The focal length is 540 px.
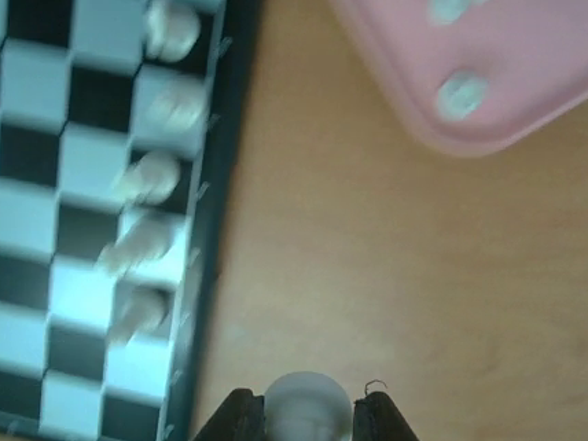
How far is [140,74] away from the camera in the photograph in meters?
0.238

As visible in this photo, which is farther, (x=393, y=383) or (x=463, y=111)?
(x=393, y=383)

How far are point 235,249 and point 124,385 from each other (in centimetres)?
9.0

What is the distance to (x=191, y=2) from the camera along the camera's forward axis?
229 mm

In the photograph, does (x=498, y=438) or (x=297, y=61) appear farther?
(x=498, y=438)

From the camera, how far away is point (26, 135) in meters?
0.249

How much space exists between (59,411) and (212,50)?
0.198m

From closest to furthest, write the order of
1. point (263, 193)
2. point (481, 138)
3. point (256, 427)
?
point (256, 427) < point (481, 138) < point (263, 193)

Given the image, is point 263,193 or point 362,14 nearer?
point 362,14

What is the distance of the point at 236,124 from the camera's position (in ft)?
0.780

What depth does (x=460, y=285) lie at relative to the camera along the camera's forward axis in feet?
0.845

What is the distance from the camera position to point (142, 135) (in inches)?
9.57

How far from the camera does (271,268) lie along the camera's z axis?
0.267m

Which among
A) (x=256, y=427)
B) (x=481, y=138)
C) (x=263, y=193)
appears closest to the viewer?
(x=256, y=427)

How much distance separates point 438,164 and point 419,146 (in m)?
0.012

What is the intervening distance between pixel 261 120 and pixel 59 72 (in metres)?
0.092

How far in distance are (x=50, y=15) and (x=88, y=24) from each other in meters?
0.018

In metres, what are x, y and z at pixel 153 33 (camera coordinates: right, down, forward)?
(-0.060, -0.080, 0.232)

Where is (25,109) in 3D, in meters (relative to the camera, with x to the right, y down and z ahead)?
(-0.122, -0.051, 0.247)

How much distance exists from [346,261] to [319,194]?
3.6 cm

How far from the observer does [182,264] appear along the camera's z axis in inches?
9.99

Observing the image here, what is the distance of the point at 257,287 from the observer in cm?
27.0

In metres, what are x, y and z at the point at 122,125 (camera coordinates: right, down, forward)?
(-0.076, -0.042, 0.243)
